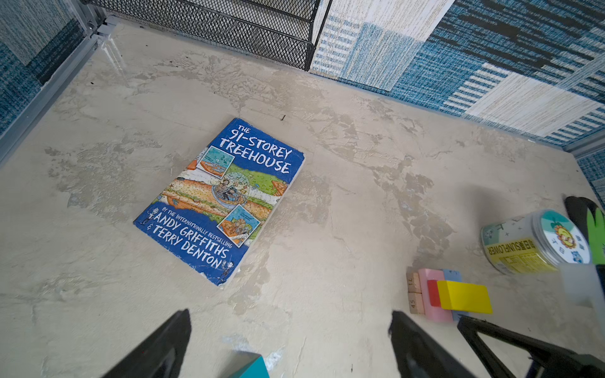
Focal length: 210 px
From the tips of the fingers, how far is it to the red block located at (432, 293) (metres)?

~0.27 metres

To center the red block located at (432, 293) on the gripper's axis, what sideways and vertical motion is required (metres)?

0.19 metres to the right, 0.16 metres down

